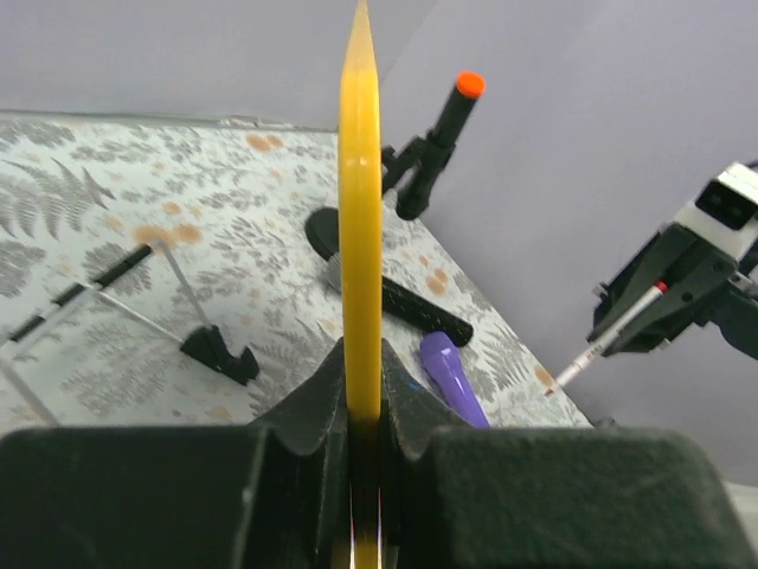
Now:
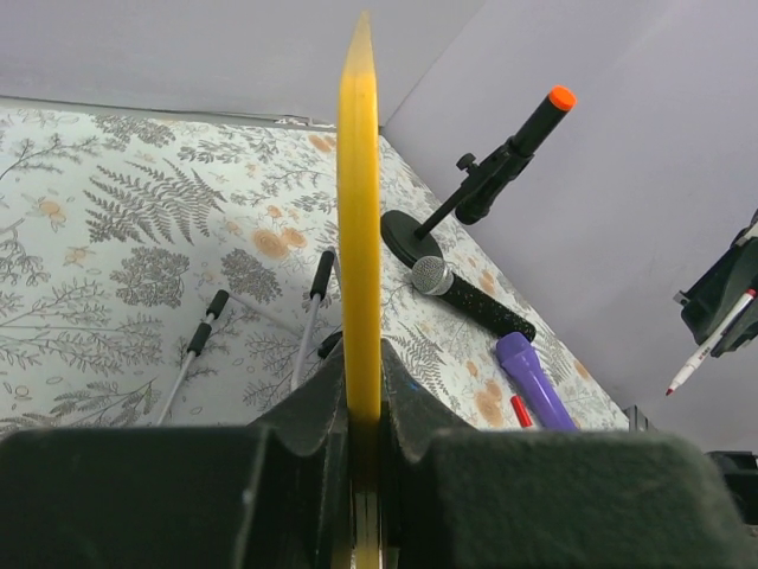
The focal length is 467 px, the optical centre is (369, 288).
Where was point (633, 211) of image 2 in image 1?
[596, 205]
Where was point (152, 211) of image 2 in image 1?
[16, 206]
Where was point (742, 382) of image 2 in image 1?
[721, 393]
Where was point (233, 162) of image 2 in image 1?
[139, 161]
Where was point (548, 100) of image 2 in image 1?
[456, 87]
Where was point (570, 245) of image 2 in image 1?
[534, 243]
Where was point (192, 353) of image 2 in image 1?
[11, 341]
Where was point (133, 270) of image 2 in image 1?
out of view
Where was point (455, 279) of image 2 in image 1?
hidden
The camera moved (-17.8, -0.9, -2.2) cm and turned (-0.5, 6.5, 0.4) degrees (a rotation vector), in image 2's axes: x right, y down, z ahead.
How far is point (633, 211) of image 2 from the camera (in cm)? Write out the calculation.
Same point in image 1: (596, 205)
Lens distortion: small
With the camera's turn undone = (596, 205) rotated by (0.5, -6.5, -0.4) degrees = (533, 203)
Shift in x = 533 - 633 = -100 px
Pixels from centre = 533 - 369 = 164 px
Depth = (focal length × move right - pixels from centre × move ahead) / shift = (467 × (-17.8) - 164 × (-2.2)) / (-100) = (-8312.6 - (-360.8)) / (-100) = -7951.8 / (-100) = 79.5 cm
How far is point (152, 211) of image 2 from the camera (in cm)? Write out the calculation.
Same point in image 1: (16, 206)
Lens distortion: small
With the camera's turn undone = (16, 206) rotated by (0.5, -6.5, -0.4) degrees = (-77, 196)
Shift in x = -77 - 152 = -229 px
Pixels from centre = -77 - 369 = -446 px
Depth = (focal length × move right - pixels from centre × move ahead) / shift = (467 × (-17.8) - (-446) × (-2.2)) / (-229) = (-8312.6 - 981.2) / (-229) = -9293.8 / (-229) = 40.6 cm
